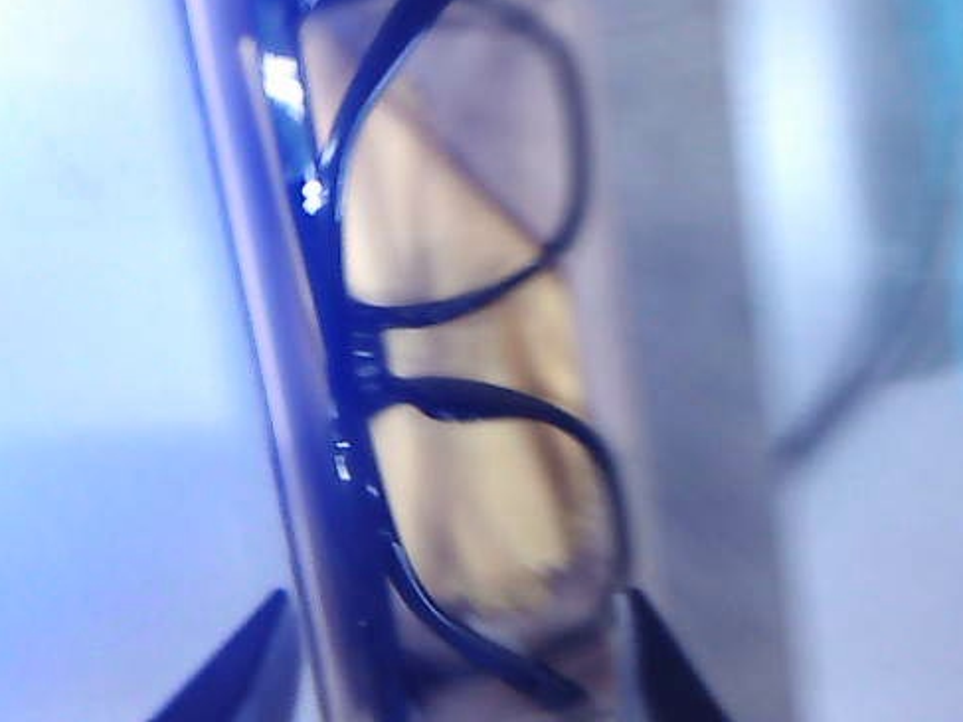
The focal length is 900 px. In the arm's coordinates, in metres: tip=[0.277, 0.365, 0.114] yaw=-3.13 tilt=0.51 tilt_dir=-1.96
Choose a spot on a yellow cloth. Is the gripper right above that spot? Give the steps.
Yellow cloth: pixel (479, 432)
Going straight down, the gripper lands at: (415, 399)
Gap right in the picture ≈ 0.012 m
Gap up in the picture ≈ -0.007 m
Picture right, in the arm's axes = (cos(yaw), sin(yaw)) = (cos(-3.13), sin(-3.13)) = (-1.000, -0.012)
Picture up, in the arm's axes = (-sin(yaw), cos(yaw)) = (0.012, -1.000)
Move = gap right × picture right + gap up × picture up = 0.012 × (-1.000, -0.012) + (-0.007) × (0.012, -1.000) = (-0.012, 0.007) m
Goal = tip + move = (0.277, 0.365) + (-0.012, 0.007) = (0.265, 0.372) m
Length of the move = √((-0.012)² + 0.007²) = 0.014 m
Lined up (within 0.02 m)? 0.014 < 0.02, so yes
